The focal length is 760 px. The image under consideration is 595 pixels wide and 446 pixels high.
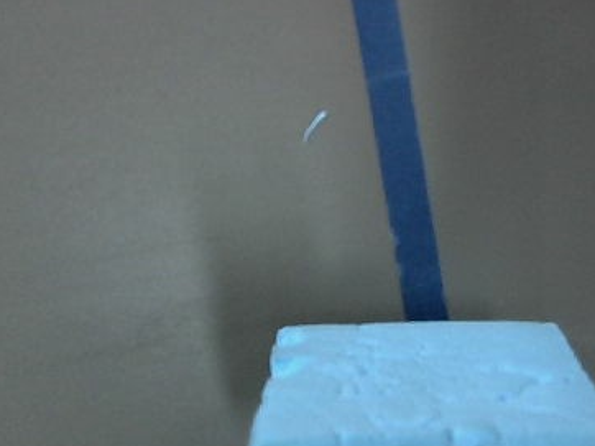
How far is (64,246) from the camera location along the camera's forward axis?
179 millimetres

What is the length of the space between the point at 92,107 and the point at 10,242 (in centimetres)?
3.6

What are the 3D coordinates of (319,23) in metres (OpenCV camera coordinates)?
(0.005, -0.044, 0.169)

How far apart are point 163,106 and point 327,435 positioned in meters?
0.09

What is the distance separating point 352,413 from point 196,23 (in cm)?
9.3

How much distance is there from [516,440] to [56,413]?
0.371 ft

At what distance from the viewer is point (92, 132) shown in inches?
6.89

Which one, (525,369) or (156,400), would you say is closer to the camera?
(525,369)

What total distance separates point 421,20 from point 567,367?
81 mm

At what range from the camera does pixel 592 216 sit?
17.2 centimetres

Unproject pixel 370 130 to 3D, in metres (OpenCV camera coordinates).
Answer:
(0.017, -0.021, 0.172)

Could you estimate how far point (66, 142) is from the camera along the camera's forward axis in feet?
0.58

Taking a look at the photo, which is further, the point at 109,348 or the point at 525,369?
the point at 109,348

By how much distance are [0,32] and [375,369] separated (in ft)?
0.36

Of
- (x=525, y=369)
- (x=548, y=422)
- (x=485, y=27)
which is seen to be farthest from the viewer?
(x=485, y=27)

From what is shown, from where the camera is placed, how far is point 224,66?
0.17 metres

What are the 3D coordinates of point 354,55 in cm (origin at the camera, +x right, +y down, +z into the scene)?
(1.3, -3.8, 16.9)

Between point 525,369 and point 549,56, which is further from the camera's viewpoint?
point 549,56

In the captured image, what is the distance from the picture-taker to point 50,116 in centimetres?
17.5

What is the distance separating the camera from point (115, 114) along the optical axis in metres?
0.17

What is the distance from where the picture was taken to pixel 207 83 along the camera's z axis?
17.2 centimetres

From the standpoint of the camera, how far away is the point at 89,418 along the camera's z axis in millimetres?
185

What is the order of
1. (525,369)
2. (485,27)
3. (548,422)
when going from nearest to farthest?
(548,422) → (525,369) → (485,27)
